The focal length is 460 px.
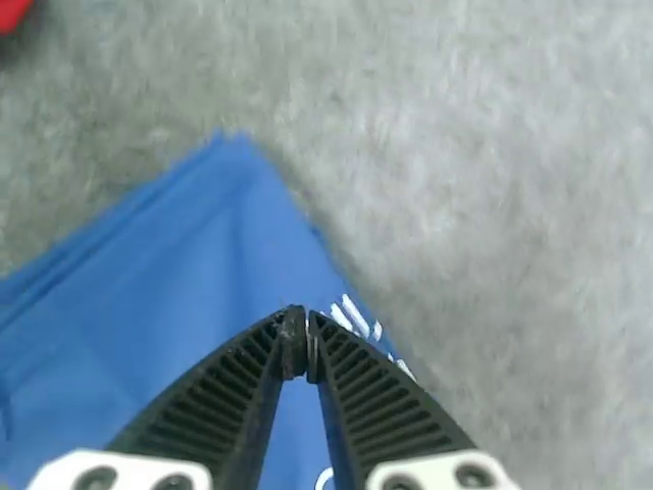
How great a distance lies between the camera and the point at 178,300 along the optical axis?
0.643ft

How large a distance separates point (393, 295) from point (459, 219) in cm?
4.6

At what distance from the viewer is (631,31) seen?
0.704ft

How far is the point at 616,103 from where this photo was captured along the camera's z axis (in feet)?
0.716

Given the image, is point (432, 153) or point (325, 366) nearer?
point (325, 366)

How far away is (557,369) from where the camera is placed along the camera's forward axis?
0.758 ft

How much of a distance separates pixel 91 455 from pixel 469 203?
179 millimetres

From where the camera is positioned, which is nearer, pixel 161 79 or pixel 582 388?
pixel 161 79

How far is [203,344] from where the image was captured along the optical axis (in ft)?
0.654

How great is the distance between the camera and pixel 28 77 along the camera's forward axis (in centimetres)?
17.6

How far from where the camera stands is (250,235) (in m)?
0.197

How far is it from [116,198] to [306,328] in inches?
4.32

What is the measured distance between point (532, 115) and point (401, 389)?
163 mm

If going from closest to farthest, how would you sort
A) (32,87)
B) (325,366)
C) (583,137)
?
(325,366)
(32,87)
(583,137)

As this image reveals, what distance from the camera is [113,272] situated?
0.625ft

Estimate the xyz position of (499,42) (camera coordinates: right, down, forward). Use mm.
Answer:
(72, -90, 204)

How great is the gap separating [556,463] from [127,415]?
212mm

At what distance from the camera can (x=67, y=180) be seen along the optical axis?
18.4 centimetres

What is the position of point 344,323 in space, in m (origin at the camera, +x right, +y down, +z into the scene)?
(0.004, 0.035, 0.209)

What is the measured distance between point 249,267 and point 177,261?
0.030 m

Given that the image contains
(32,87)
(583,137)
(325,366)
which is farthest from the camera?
(583,137)

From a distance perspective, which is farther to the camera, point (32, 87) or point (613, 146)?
point (613, 146)

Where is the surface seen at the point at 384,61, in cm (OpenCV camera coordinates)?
(2.0, -7.9, 19.7)
